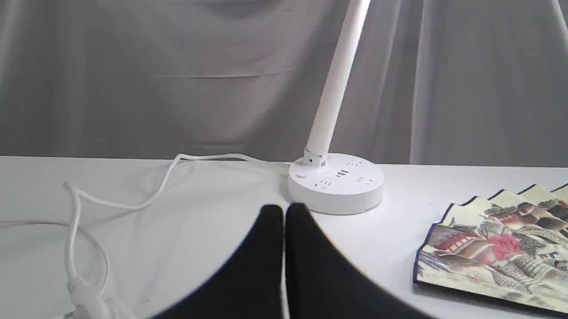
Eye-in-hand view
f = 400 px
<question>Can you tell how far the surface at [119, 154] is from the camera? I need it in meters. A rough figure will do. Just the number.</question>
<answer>1.6</answer>
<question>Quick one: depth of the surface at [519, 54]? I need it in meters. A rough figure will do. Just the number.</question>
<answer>1.3</answer>
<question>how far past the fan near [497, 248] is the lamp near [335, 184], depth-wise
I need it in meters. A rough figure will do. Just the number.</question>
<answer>0.1</answer>
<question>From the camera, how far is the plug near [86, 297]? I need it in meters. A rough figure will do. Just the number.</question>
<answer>0.3</answer>
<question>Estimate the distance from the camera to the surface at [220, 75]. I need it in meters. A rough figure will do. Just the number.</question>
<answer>1.5</answer>
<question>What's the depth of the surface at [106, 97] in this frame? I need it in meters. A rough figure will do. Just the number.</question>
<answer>1.5</answer>
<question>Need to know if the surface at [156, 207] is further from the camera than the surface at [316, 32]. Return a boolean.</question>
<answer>false</answer>
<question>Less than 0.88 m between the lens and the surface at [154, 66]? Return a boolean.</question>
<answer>false</answer>
